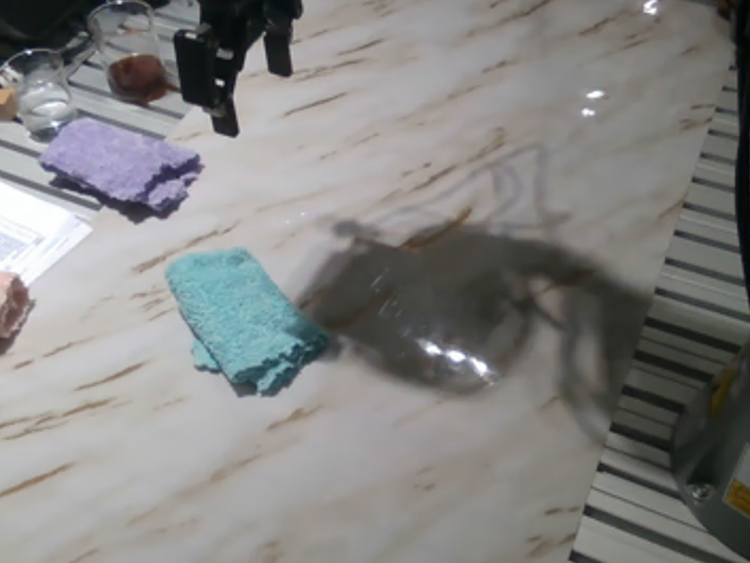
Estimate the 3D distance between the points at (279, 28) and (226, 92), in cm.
8.0
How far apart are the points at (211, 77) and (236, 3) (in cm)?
5.8
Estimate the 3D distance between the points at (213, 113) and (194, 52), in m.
0.069
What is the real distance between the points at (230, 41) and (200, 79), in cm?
4.1
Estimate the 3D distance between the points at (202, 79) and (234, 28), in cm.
5.0
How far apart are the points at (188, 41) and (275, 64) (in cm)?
14.2
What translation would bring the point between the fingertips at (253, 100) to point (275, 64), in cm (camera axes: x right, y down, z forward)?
1.6, -3.6, 1.9
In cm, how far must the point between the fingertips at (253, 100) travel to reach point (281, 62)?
4.5
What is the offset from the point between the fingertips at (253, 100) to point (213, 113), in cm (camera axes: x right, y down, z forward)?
-2.6, 2.1, -5.1
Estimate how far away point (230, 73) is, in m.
0.766
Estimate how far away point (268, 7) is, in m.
0.776
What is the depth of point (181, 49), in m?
0.733
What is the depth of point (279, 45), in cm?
84.1
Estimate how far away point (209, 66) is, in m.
0.738
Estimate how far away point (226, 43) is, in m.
0.756
